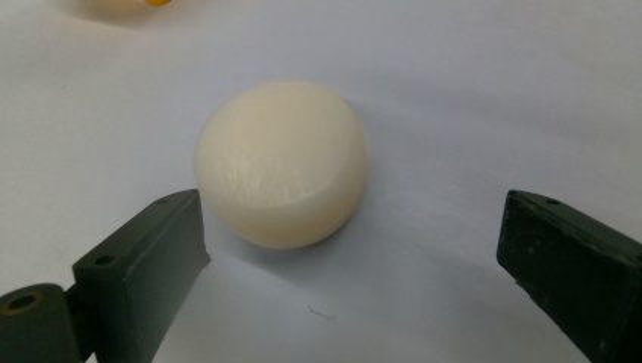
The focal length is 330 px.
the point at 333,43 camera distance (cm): 19
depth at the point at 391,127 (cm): 16
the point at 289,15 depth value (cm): 21
